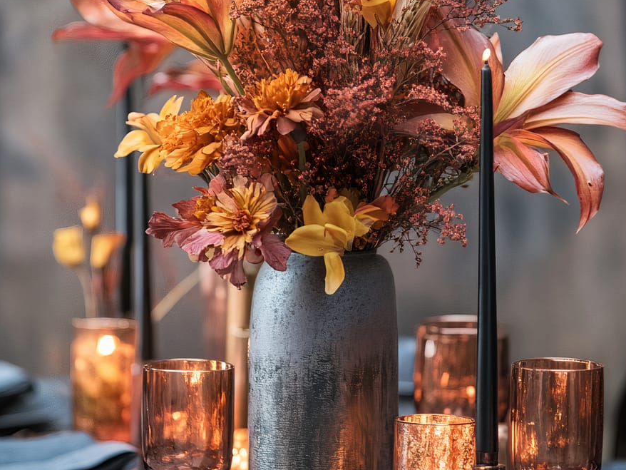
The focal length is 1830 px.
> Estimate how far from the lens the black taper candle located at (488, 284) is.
132 centimetres.
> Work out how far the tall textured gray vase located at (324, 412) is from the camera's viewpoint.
145 centimetres.
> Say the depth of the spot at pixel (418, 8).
147 centimetres.
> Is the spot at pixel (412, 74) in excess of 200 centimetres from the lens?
Nope.
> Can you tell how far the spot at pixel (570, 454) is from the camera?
138 centimetres.
